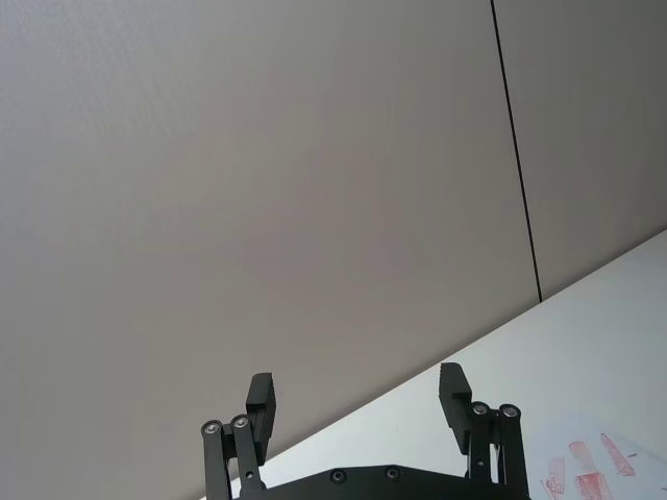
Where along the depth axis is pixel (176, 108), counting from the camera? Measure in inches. 13.0 in
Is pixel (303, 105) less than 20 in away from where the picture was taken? Yep
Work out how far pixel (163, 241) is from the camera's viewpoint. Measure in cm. 34.2 cm
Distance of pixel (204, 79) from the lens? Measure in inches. 13.2 in
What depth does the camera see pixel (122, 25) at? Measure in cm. 30.6 cm
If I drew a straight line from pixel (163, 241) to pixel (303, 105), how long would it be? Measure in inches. 6.7 in
